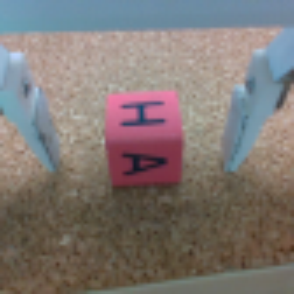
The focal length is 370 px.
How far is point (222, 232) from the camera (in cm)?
16.9
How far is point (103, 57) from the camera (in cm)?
26.5
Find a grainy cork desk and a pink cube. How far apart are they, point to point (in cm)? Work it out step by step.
Grainy cork desk: at (148, 236), depth ≈ 16.9 cm
Pink cube: at (148, 141), depth ≈ 16.5 cm
Difference in the image plane ≈ 4.3 cm
Depth difference = 16.9 - 16.5 = 0.4 cm
Distance = √(difference in the image plane² + depth difference²) = √(4.3² + 0.4²) = 4.3 cm
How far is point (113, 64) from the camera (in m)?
0.260
